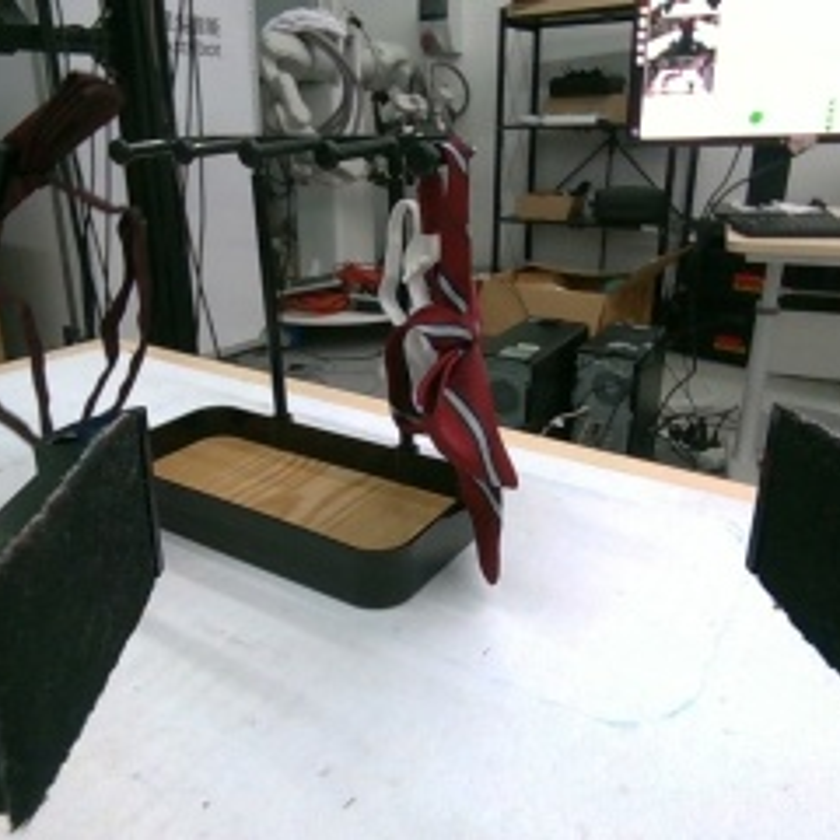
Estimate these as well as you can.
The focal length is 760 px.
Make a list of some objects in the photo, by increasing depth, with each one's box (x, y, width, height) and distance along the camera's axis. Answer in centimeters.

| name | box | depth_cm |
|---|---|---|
| black computer tower | [483, 318, 105, 112] | 163.7 |
| black computer tower | [570, 326, 95, 132] | 173.6 |
| cardboard box | [480, 248, 206, 88] | 262.7 |
| cardboard box | [542, 94, 84, 32] | 289.3 |
| cardboard box | [514, 192, 70, 28] | 309.2 |

